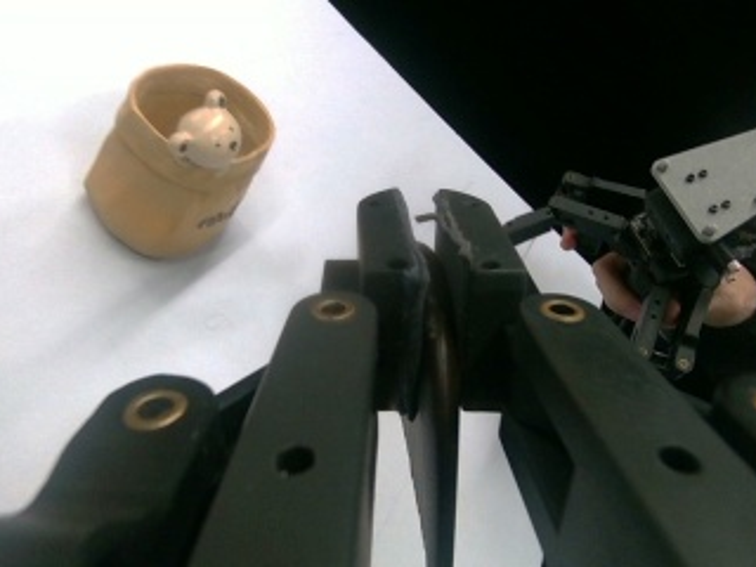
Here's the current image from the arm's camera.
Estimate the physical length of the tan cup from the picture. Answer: Roughly 108 mm at its longest.
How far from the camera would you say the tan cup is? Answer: 235 mm, roughly.
